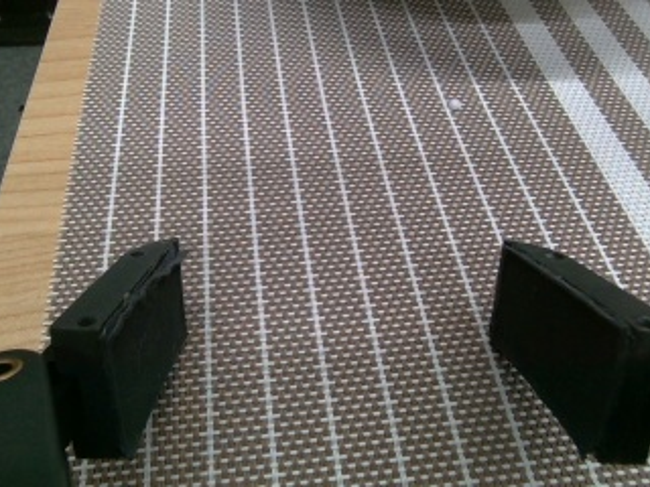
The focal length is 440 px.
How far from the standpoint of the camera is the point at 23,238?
0.117 m

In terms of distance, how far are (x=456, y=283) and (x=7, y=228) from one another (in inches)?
4.90

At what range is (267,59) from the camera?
155 mm

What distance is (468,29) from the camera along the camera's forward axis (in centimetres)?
16.7

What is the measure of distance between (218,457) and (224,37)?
0.460ft

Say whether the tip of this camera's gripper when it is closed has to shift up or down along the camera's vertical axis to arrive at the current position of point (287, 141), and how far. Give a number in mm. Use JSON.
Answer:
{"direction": "up", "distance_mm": 39}

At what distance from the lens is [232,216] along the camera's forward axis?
0.123 metres

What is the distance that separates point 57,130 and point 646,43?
0.208m

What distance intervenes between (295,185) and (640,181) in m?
0.103

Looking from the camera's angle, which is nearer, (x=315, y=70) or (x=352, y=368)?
(x=352, y=368)

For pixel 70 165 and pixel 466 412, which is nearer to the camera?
pixel 466 412

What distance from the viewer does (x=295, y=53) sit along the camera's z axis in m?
0.157

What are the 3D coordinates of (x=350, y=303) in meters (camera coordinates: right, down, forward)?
(0.006, 0.015, 0.112)

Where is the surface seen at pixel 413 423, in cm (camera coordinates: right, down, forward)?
(2.0, 4.0, 9.9)

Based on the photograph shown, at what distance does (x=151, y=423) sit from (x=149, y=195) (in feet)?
0.206

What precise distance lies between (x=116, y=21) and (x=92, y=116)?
0.162 feet

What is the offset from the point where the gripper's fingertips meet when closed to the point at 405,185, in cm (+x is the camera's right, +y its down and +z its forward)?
(2.0, -2.4, 1.8)

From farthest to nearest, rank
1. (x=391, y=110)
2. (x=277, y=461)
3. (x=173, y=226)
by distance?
(x=391, y=110) > (x=173, y=226) > (x=277, y=461)

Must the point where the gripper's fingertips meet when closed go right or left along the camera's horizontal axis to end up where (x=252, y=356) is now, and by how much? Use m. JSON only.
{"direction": "left", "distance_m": 0.021}

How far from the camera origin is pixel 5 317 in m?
0.106

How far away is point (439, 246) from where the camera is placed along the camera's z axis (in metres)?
0.122

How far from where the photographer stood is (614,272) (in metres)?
0.121

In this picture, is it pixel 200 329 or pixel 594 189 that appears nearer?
pixel 200 329

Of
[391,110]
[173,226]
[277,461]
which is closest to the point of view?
[277,461]

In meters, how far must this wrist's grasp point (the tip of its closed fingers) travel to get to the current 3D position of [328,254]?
0.008

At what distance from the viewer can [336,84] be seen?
0.151m

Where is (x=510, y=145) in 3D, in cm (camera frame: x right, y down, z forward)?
(5.8, -3.1, 14.1)
